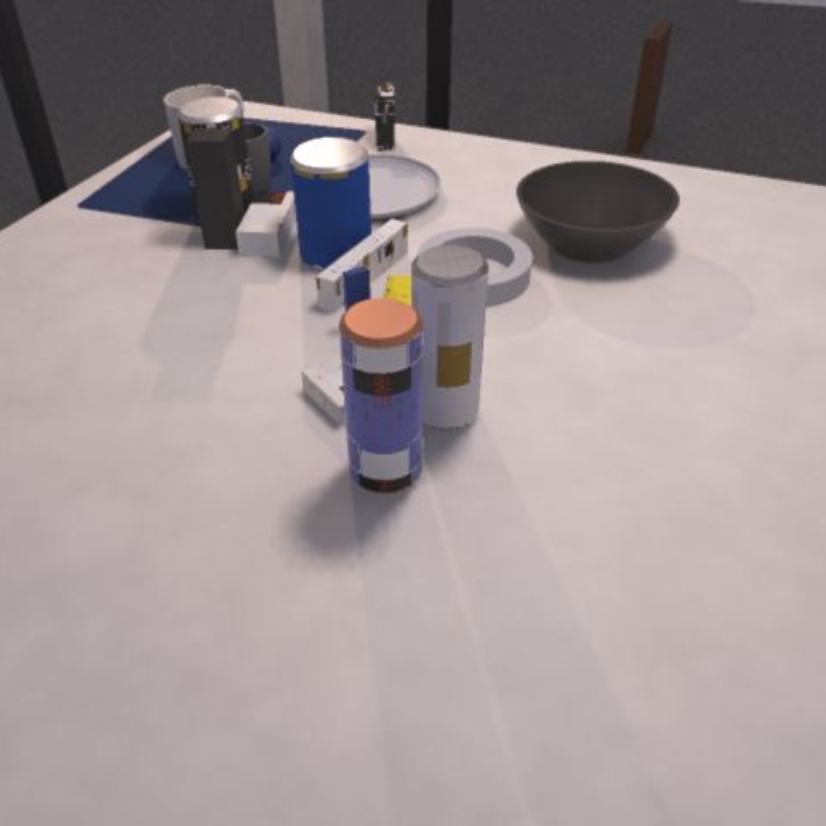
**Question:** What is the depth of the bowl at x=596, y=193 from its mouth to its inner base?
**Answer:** about 2.0 inches

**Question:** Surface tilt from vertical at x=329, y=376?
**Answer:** about 90°

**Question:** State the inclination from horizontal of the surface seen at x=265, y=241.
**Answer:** about 89°

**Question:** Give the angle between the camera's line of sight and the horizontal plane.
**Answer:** about 40°

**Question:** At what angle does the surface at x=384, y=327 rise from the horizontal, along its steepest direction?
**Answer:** about 0°

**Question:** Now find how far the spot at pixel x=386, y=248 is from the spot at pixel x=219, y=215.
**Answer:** about 7.0 inches

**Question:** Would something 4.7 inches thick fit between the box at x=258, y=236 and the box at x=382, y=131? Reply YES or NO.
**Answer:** YES

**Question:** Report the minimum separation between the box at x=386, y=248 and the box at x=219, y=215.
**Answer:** about 5.4 inches

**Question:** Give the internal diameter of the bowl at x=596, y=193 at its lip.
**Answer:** about 5.7 inches

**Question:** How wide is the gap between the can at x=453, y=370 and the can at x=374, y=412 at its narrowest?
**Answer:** about 1.1 inches

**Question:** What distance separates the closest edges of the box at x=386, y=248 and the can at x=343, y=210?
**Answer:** about 0.2 inches

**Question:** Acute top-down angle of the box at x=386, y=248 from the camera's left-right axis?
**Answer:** about 59°

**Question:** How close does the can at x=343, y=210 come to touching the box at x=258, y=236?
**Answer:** about 0.8 inches

